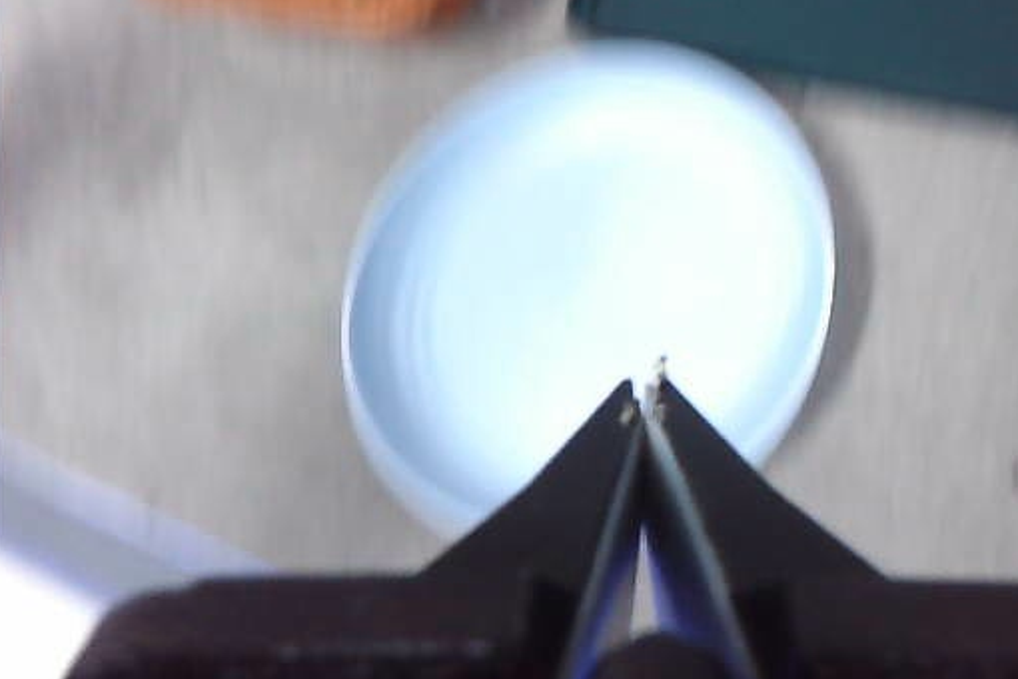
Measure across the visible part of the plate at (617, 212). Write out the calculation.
Physical span ≈ 20.4 cm
Edges: (341, 332), (829, 215)
Apparent span = √((829 − 341)² + (332 − 215)²) = 502 px
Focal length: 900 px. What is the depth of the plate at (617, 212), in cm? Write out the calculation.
Distance from the camera = focal length × physical span / apparent span = 900 × 20.4 / 502 = 36.6 cm
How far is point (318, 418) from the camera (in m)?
0.383
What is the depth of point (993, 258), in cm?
31.9
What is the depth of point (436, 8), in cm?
39.9
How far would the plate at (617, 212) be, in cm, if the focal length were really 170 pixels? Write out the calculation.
Distance from the camera = focal length × physical span / apparent span = 170 × 20.4 / 502 = 6.9 cm
